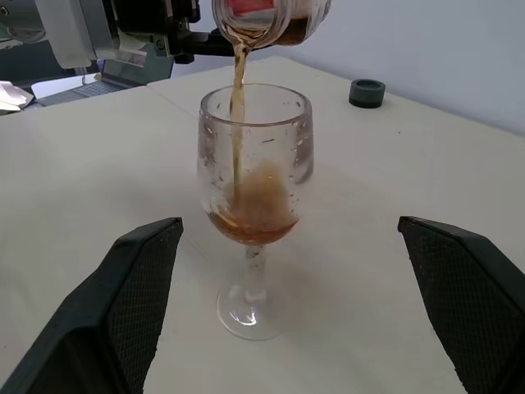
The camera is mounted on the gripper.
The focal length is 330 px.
Query: How wide is the small dark cap where the fingers would close on it?
A: 65 mm
B: 101 mm
Result: A
Query: Of the small dark cap and the drink, which one is farther from the camera?
A: the small dark cap
B: the drink
Result: A
Query: What's the spatial distance between the small dark cap and the drink?
A: 1074 mm
B: 518 mm
Result: B
